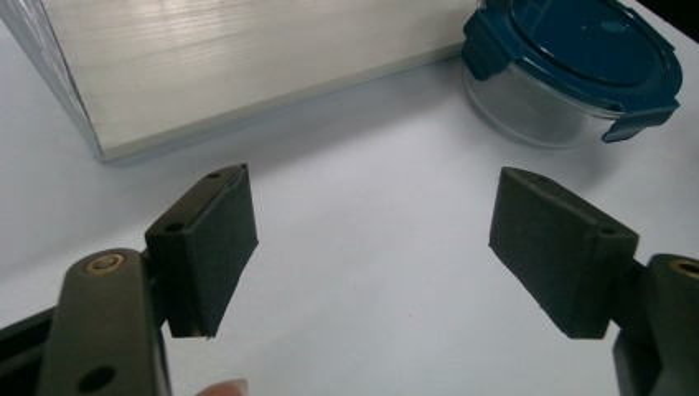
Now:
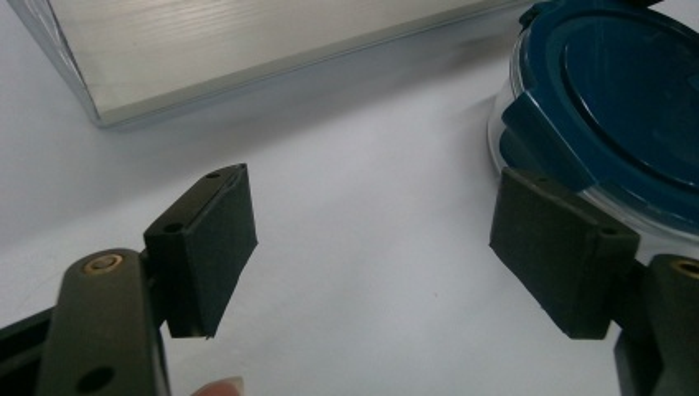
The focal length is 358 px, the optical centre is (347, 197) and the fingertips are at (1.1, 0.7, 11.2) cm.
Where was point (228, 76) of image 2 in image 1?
[222, 115]
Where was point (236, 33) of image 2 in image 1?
[230, 76]
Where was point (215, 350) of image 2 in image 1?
[217, 354]
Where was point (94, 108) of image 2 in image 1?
[98, 145]
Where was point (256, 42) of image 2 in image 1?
[248, 83]
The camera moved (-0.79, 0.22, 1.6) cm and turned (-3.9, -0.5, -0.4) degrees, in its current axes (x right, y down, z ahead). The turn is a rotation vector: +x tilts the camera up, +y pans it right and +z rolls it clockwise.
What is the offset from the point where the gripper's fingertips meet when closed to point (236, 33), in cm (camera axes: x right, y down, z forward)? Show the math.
Match in image 1: (230, 76)
Lens distortion: small
With the camera's turn undone = (230, 76) rotated by (3.9, 0.5, 0.4) degrees = (231, 48)
Disparity in y = 48 − 33 = 15 px
Pixels from centre = 48 − 197 = -149 px
Depth = (focal length × move down − pixels from centre × move ahead) / disparity = (358 × 0.22 − (-149) × 1.6) / 15 = (78.76 − (-238.4)) / 15 = 317.16 / 15 = 21.1 cm
Right of the camera = (x − centre x) × depth / focal length = (236 − 347) × 21.1 / 358 = -6.5 cm
Down from the camera = (y − centre y) × depth / focal length = (33 − 197) × 21.1 / 358 = -9.7 cm
From the fingertips = (right, down, depth) − fingertips = (-6.5, -9.7, 21.1) − (1.1, 0.7, 11.2) = (-7.6, -10.4, 9.9) cm
Would the fingertips close on that exact spot? no
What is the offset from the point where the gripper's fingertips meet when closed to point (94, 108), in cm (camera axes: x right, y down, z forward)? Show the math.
Match in image 1: (98, 145)
Lens distortion: small, but the point shifts too little to triangulate reliably
Estimated depth ≈ 17.4 cm
Right of the camera = (x − centre x) × depth / focal length = (94 − 347) × 17.4 / 358 = -12.3 cm
Down from the camera = (y − centre y) × depth / focal length = (108 − 197) × 17.4 / 358 = -4.3 cm
From the fingertips = (right, down, depth) − fingertips = (-12.3, -4.3, 17.4) − (1.1, 0.7, 11.2) = (-13.4, -5.0, 6.2) cm
Would the fingertips close on that exact spot? no
